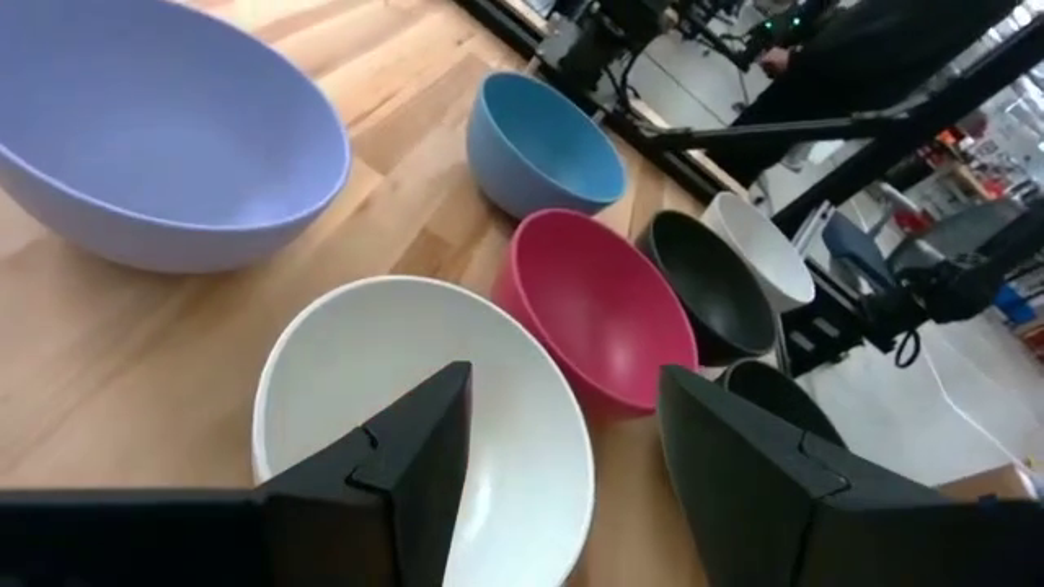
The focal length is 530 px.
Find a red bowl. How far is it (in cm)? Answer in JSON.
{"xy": [581, 287], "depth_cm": 41.6}
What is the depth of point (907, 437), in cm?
308.8
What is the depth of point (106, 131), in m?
0.277
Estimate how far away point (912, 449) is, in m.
3.031
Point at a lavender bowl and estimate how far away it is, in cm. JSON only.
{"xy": [175, 157], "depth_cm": 29.7}
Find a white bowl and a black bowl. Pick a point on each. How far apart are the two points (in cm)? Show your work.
White bowl: at (734, 219), depth: about 61.8 cm
Black bowl: at (705, 269), depth: about 52.4 cm
Offset in the image plane: about 9.3 cm
Depth offset = 61.8 - 52.4 = 9.4 cm
Distance = sqrt(offset in the image plane^2 + depth offset^2) = sqrt(9.3^2 + 9.4^2) = 13.2 cm
